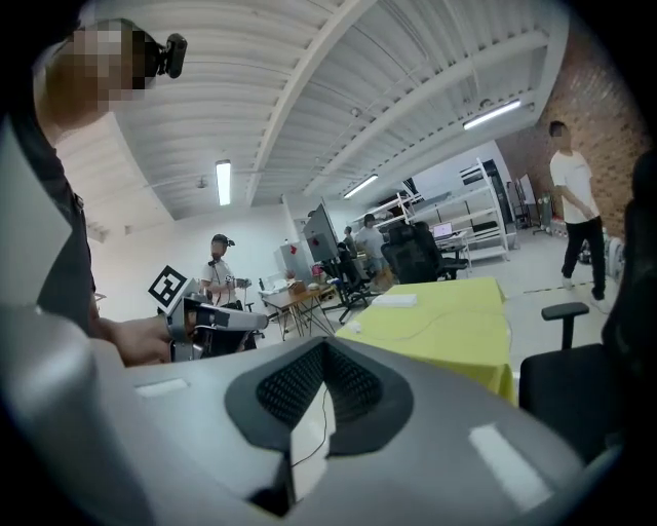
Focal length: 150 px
Q1. What's the distance to the point at (387, 208) from the camera position? No need to be exact.
A1. 4.1m

Q2. How far away from the viewer does the point at (357, 195) sit? No need to be exact.
A2. 4.9m

Q3. Locate any strip and estimate the distance from the camera (metres).
A3. (396, 301), 0.7m

